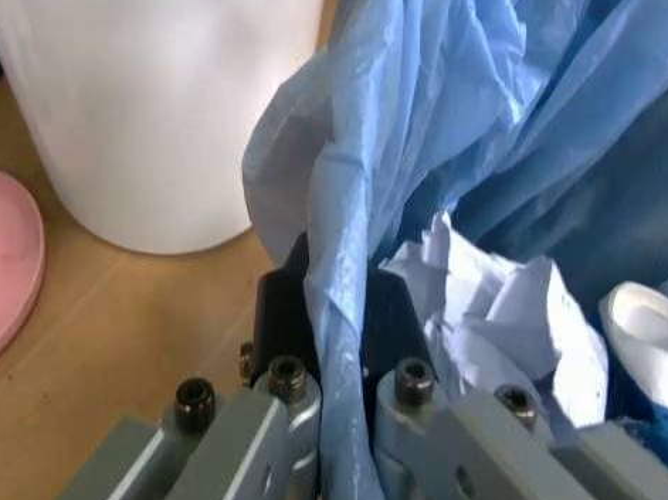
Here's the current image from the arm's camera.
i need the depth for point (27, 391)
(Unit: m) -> It's roughly 0.431 m from the lens.
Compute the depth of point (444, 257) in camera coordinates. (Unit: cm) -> Depth: 19.8 cm.
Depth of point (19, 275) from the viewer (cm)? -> I'd say 46.4 cm.
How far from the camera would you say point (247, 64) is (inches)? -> 15.5 in, roughly.
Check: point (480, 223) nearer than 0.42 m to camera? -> yes
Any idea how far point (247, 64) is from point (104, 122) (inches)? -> Roughly 5.3 in in a straight line.
